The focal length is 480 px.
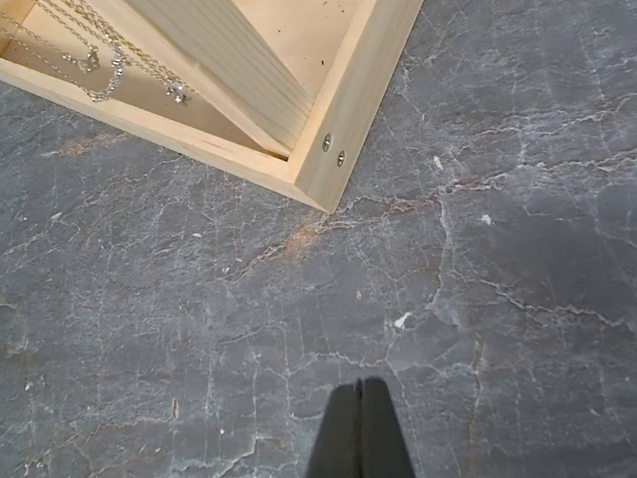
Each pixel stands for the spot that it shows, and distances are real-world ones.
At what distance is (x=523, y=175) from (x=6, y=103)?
0.33 metres

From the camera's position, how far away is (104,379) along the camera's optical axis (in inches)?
9.32

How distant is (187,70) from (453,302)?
0.12 metres

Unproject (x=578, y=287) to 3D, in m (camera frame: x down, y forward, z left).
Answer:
(0.015, 0.163, -0.090)

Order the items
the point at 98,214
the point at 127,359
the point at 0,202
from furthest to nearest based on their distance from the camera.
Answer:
the point at 0,202
the point at 98,214
the point at 127,359

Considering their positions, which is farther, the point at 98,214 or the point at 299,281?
the point at 98,214

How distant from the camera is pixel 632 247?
0.519 ft

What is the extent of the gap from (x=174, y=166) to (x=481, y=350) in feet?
0.56

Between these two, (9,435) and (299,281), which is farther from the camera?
(9,435)

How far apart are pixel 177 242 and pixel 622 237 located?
0.19m

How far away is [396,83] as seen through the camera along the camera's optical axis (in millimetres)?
212

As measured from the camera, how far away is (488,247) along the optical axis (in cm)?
17.9

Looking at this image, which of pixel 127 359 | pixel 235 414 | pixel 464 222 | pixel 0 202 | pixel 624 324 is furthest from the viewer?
pixel 0 202

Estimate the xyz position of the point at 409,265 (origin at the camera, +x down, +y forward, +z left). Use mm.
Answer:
(8, 190, -36)

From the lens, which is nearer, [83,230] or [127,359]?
[127,359]

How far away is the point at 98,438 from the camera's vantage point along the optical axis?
0.754 feet

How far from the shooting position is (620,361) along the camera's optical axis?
15.3 cm

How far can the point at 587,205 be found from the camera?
0.17 metres

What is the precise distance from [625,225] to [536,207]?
3.0 cm

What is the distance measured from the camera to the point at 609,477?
0.15 meters

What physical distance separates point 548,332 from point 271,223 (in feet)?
0.39

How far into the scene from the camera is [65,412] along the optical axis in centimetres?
24.1

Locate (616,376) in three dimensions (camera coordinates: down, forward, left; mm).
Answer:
(40, 153, -95)
